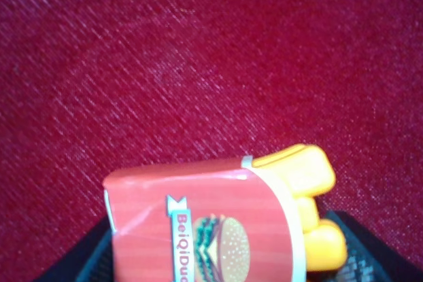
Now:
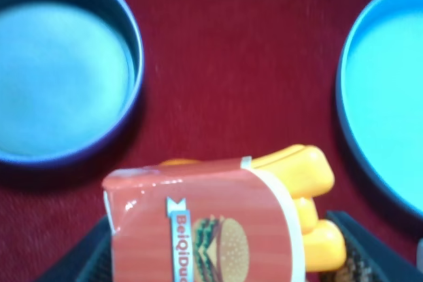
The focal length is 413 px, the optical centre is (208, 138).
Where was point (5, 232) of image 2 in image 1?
out of view
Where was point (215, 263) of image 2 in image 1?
moved
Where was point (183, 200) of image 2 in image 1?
moved
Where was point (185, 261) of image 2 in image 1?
moved
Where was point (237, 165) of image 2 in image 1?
moved
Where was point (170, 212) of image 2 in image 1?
moved
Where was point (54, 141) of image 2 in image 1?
out of view
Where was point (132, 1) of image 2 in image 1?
out of view
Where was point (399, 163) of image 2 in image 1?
out of view
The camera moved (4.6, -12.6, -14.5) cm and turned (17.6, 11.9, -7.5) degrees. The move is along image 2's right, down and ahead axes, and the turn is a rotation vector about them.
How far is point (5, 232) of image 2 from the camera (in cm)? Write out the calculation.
Match in image 1: out of view, so can't triangulate
Depth: about 28.1 cm
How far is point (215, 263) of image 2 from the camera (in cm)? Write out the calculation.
Match in image 1: it moved, so can't triangulate
Depth: about 9.0 cm
